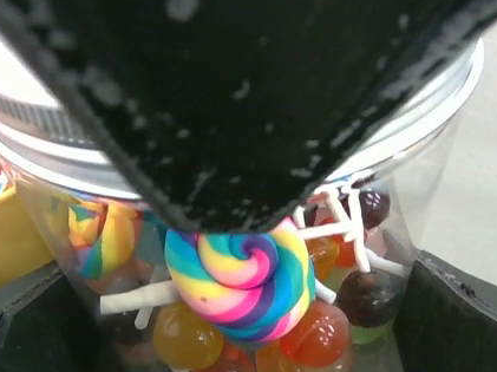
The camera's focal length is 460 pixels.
how much to nudge the hand left or right for the lid
Answer in a sentence.
With respect to the gripper tips, the lateral displacement of the lid is 29 millimetres to the left.
How long is a straight line from the fingertips to the jar? Answer in a sentence.
The jar lies roughly 71 millimetres from the fingertips.
